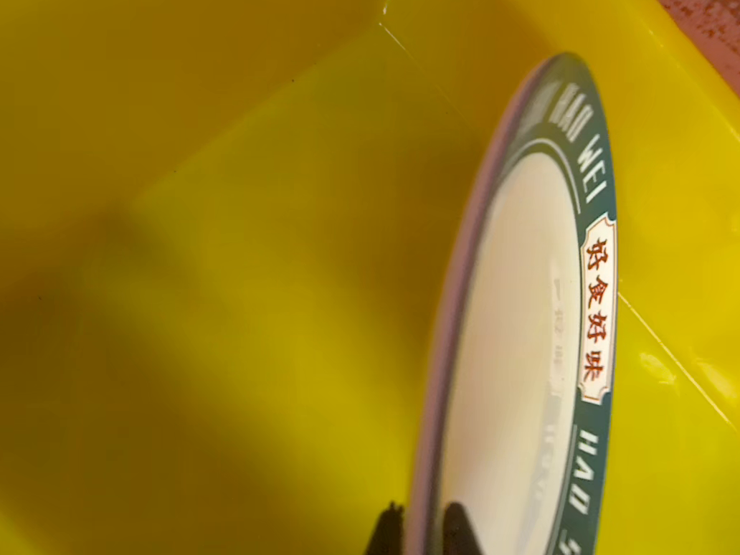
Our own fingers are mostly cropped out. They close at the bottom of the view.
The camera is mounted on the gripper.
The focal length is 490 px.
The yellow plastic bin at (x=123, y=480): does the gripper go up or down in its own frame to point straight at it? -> It's down.
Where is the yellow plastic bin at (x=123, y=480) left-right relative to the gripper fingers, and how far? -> Estimate: 3.7 in to the left.
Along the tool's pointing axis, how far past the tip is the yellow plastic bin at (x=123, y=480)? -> Approx. 1.8 in.
